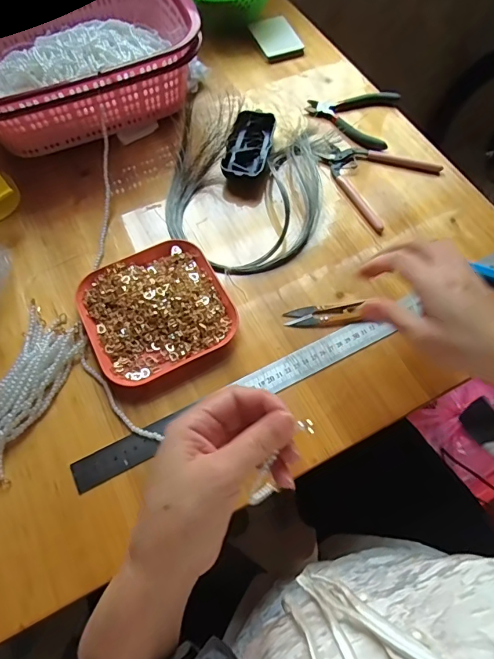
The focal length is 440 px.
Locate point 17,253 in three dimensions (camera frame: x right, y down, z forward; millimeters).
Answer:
(-261, -87, 502)

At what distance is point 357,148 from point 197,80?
0.811 ft

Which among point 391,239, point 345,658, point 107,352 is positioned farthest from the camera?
point 391,239

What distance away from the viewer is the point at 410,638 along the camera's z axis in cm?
20.1

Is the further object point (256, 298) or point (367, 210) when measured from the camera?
point (367, 210)

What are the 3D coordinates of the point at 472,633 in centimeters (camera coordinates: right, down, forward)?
(10.2, 13.7, 19.9)

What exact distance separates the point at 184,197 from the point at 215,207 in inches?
1.55

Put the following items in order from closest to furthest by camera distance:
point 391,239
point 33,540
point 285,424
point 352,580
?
point 285,424 < point 352,580 < point 33,540 < point 391,239

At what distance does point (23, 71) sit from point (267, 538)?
0.844m

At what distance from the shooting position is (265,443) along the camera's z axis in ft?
0.860

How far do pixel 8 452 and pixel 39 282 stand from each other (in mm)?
185

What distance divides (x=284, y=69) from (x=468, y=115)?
2.848ft

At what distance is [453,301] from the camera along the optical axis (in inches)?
12.54

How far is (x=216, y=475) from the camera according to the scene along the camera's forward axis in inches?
9.57

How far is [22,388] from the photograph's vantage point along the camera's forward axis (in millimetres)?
408

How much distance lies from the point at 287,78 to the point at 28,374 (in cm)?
53.4

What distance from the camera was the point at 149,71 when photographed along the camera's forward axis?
517mm

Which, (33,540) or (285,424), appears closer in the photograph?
(285,424)

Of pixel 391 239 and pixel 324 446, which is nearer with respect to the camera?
pixel 324 446

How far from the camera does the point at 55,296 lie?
0.479 metres

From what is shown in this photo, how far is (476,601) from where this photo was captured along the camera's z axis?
214 mm

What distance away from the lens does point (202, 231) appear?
1.692 ft

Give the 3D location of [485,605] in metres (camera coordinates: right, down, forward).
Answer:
(0.114, 0.132, 0.210)
